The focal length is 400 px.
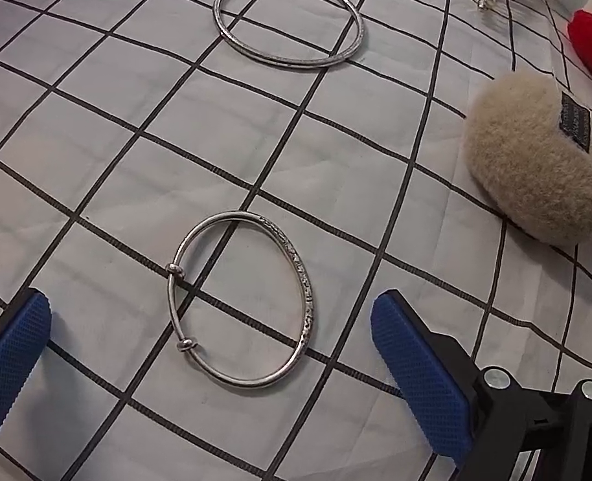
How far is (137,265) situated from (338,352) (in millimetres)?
68

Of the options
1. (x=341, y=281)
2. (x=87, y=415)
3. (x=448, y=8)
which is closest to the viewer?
(x=87, y=415)

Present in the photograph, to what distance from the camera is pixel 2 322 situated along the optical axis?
7.9 cm

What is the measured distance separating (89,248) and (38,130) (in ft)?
0.18

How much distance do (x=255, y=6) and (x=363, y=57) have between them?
0.193 feet

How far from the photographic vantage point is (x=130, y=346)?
10.8 cm

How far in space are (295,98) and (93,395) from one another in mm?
129

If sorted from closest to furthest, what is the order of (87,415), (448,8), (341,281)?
(87,415) → (341,281) → (448,8)

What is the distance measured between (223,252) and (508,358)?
4.41 inches

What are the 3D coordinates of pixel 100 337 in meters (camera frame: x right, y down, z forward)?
(-0.057, 0.031, 0.106)

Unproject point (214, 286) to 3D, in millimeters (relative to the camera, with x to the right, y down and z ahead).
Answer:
(-25, 14, 120)

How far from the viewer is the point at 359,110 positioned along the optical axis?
0.507 feet

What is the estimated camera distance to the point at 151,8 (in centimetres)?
15.7

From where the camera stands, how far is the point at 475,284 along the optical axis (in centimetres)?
13.7

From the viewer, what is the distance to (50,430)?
9.2 centimetres

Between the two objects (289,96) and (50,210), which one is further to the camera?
(289,96)

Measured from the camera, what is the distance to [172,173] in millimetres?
130

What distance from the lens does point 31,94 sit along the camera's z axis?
0.13 meters

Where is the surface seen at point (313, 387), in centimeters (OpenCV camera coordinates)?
(0.7, 4.4, 11.5)

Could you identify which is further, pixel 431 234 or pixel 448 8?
pixel 448 8

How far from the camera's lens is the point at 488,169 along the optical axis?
0.446 feet

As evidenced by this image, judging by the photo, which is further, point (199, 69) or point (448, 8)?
point (448, 8)

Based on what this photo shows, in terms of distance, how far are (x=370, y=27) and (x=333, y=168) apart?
9.1 centimetres
